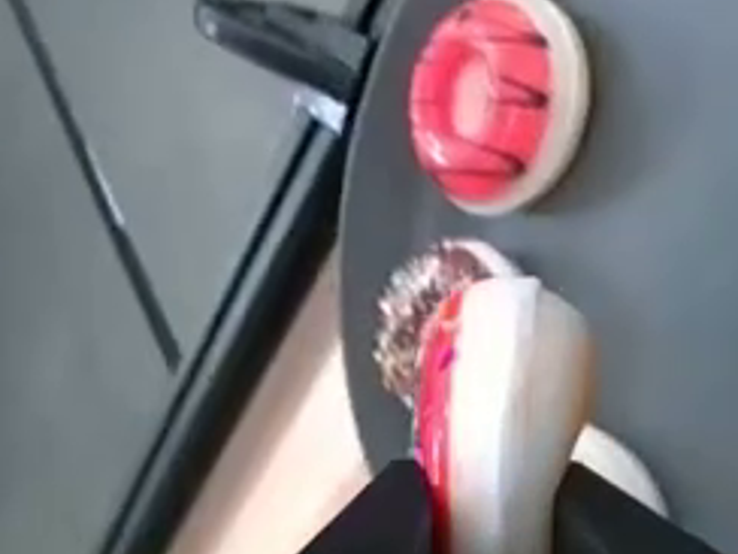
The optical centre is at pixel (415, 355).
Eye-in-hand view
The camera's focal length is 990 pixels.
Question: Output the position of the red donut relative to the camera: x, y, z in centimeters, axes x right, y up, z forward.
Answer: (2.0, 5.4, 21.3)

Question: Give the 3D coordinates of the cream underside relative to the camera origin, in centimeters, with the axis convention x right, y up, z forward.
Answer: (1.2, -0.8, 9.8)

